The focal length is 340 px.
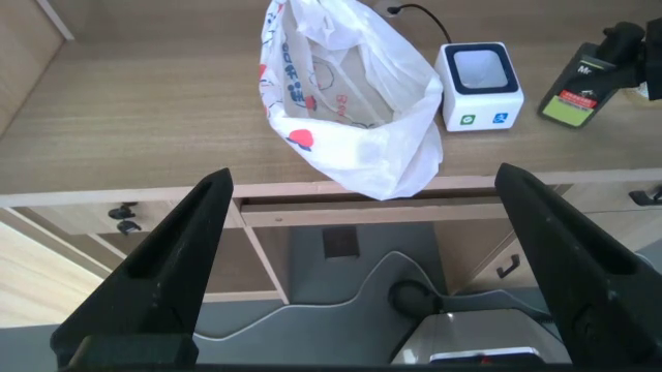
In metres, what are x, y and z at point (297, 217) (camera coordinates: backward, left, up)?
(-0.546, 0.052, -0.037)

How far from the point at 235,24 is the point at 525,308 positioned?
1.103 m

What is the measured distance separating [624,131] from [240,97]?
558mm

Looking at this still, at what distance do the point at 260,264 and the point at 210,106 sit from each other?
0.586 meters

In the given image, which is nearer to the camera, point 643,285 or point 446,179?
point 643,285

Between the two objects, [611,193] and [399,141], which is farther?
[611,193]

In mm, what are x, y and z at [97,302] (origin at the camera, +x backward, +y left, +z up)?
(-74, 50, -23)

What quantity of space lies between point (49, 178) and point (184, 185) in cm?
18.1

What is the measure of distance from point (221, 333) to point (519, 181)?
1.059 m

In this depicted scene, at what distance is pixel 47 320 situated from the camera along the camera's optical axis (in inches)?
37.77

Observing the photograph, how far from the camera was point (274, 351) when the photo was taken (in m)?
0.983

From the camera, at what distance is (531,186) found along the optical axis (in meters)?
0.111

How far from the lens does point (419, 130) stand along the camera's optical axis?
0.419 metres

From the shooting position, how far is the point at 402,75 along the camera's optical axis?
0.512m

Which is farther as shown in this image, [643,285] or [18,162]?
[18,162]

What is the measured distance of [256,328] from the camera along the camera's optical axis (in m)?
1.019

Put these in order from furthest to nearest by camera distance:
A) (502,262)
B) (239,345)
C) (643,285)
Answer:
(239,345) > (502,262) > (643,285)

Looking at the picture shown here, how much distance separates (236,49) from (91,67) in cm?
23.8

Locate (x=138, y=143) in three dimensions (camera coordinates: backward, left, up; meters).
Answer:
(-0.473, 0.266, 0.072)

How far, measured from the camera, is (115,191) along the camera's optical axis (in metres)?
0.434

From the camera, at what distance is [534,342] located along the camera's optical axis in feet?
2.555

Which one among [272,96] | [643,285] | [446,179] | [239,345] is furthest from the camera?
[239,345]

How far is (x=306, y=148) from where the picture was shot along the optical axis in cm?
36.6
